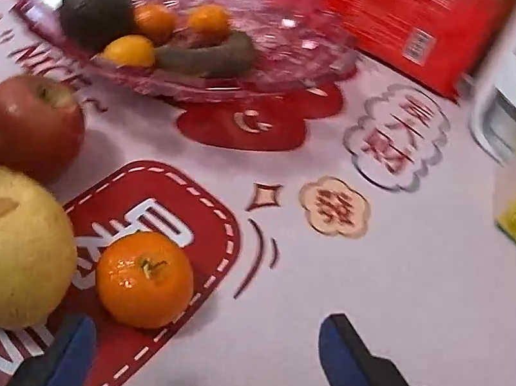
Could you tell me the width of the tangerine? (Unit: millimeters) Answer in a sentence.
The estimated width of the tangerine is 43 mm.

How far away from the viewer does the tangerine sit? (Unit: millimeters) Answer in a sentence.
The distance from the camera to the tangerine is 162 mm.

